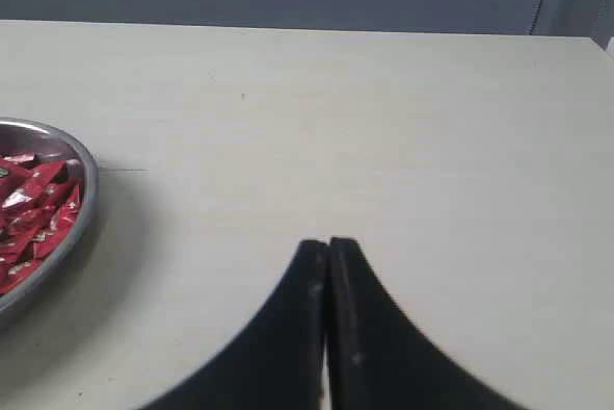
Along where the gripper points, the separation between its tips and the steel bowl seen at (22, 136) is 28.1 cm.
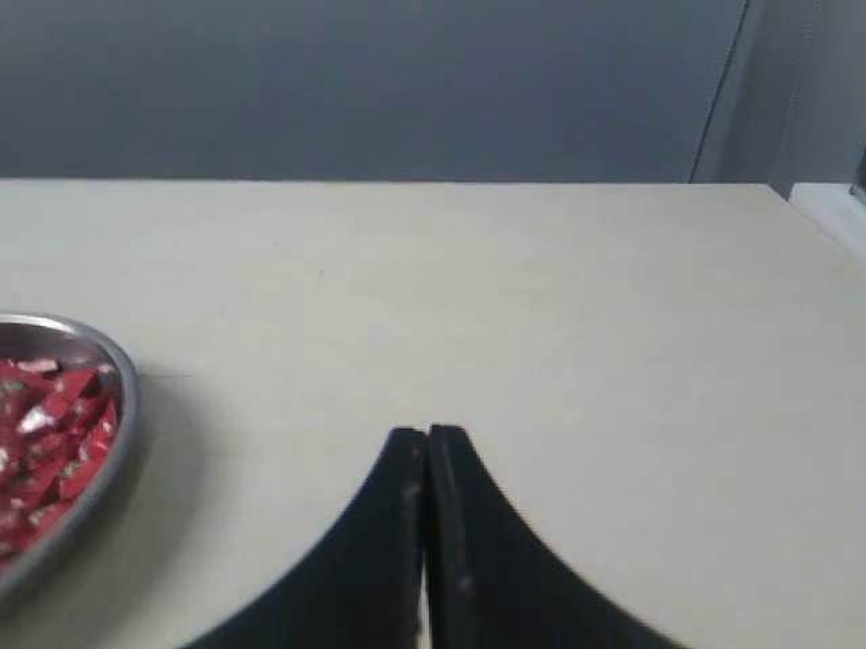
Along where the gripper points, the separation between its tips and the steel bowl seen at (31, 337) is 28.0 cm.
